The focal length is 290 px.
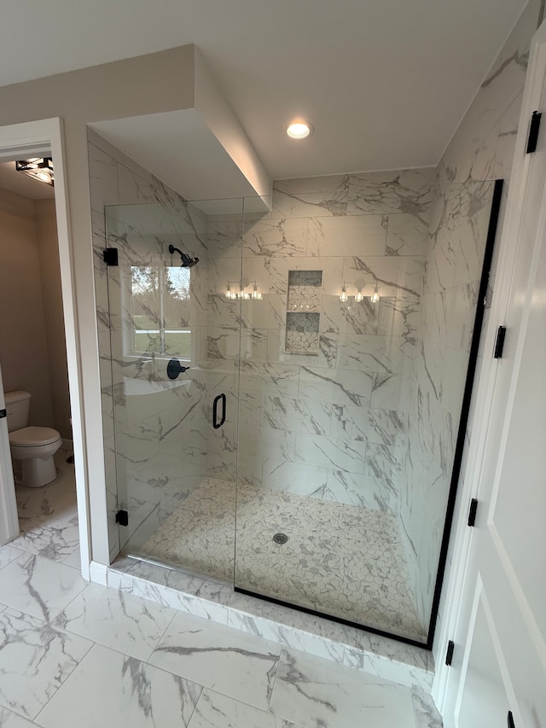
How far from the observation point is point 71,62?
1.22 meters

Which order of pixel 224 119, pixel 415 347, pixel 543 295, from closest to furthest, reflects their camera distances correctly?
pixel 543 295 → pixel 224 119 → pixel 415 347

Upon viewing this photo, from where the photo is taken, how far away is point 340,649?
4.28ft

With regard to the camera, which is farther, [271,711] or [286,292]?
[286,292]

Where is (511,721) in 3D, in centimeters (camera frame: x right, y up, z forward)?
(57, -85, 68)

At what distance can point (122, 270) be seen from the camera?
161 centimetres

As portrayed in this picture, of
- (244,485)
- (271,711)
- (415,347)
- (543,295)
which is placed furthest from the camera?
(244,485)

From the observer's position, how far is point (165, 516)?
2135 mm

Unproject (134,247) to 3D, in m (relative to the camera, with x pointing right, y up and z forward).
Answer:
(-0.83, 0.69, 1.70)

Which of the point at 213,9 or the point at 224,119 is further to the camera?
the point at 224,119

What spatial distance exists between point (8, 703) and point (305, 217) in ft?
9.83

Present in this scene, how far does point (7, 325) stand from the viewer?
263 cm

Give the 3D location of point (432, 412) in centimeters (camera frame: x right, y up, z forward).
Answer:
(85, -26, 152)

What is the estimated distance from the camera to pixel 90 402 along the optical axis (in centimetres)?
151

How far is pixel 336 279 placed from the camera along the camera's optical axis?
2.20 metres

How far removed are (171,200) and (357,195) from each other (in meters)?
1.33

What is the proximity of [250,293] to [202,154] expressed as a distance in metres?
1.03

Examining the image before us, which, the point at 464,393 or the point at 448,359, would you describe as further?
the point at 448,359

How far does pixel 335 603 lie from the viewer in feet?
5.00

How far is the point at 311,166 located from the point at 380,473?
2.37 meters

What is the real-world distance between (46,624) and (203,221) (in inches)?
103

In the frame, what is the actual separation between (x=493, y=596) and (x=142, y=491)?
1.88 metres

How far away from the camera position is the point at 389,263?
2.08 metres
